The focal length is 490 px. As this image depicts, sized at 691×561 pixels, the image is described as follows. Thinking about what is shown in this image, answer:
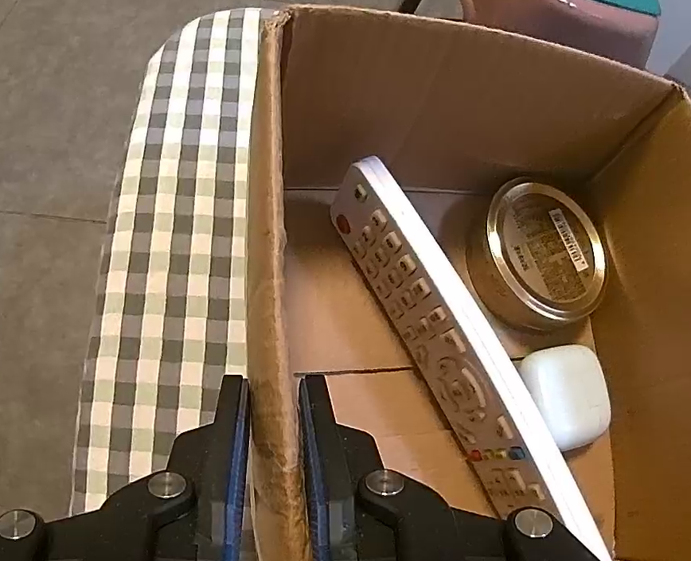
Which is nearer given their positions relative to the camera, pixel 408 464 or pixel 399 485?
pixel 399 485

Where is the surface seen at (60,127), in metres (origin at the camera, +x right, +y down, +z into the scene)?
(-0.511, -0.282, 0.753)

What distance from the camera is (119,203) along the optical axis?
212 millimetres

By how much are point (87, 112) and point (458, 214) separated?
2.627ft

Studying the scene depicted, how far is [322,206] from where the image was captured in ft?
0.74

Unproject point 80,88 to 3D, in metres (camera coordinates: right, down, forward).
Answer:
(-0.497, -0.372, 0.788)

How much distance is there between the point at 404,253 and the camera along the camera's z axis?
0.598ft

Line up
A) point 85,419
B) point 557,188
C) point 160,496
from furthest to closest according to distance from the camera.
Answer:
point 557,188, point 85,419, point 160,496

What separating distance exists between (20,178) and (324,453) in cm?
85.9

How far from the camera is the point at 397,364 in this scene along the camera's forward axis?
209 millimetres

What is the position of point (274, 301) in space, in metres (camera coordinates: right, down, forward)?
(-0.015, 0.005, 0.102)

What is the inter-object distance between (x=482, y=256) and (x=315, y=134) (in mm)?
92

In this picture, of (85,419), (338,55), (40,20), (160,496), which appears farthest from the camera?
(40,20)

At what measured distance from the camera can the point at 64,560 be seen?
0.189 feet

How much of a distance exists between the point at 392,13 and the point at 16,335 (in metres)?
0.73

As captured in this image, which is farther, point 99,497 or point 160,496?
point 99,497

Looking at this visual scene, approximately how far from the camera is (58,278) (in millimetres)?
673

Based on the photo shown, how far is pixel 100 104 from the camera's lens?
78.6 centimetres

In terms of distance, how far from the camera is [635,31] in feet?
1.64

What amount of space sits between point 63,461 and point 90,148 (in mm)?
533

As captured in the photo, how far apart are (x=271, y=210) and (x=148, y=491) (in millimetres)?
65

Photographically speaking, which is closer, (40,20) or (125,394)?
(125,394)

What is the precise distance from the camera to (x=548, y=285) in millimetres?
217
